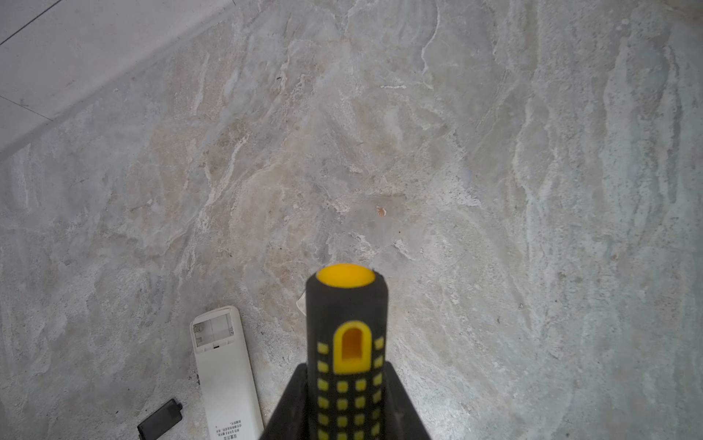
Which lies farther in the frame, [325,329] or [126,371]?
[126,371]

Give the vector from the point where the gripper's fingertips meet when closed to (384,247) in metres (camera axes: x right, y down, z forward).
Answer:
(0.047, -0.040, 0.156)

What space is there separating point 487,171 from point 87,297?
489mm

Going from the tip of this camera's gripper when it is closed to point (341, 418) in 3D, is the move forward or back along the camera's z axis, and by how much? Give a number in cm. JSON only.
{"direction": "back", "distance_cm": 2.3}

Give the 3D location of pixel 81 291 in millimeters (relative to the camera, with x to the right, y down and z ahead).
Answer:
(-332, 64, 318)

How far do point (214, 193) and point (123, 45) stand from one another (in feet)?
0.810

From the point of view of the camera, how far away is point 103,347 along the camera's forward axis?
0.992ft

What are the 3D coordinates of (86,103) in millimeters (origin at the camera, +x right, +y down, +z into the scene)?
(-360, -179, 353)

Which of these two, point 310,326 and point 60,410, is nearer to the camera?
point 310,326

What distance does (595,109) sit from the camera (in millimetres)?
227

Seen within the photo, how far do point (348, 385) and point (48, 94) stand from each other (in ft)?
1.821

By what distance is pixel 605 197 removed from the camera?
218mm

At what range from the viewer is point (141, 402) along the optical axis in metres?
0.284

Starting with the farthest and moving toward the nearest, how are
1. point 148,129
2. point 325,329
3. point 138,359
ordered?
point 148,129
point 138,359
point 325,329

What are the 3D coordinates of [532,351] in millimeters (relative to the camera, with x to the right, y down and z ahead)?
(171, 94, 217)

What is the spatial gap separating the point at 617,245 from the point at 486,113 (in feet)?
0.513

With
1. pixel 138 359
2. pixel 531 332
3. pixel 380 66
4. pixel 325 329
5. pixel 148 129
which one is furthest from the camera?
pixel 148 129

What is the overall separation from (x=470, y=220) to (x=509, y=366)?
4.96 inches

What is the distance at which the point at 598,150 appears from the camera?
22.3cm

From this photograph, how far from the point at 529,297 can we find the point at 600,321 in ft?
0.180

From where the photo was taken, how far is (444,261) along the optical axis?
0.781 ft

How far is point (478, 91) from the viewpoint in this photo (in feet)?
0.815

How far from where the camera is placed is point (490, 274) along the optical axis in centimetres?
22.9

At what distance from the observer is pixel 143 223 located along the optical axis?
1.017ft

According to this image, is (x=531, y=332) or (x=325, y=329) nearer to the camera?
(x=325, y=329)

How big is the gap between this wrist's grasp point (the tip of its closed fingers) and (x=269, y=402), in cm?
20.7

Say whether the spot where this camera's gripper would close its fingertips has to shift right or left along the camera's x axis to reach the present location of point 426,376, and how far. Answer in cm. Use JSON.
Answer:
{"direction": "right", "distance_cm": 8.3}
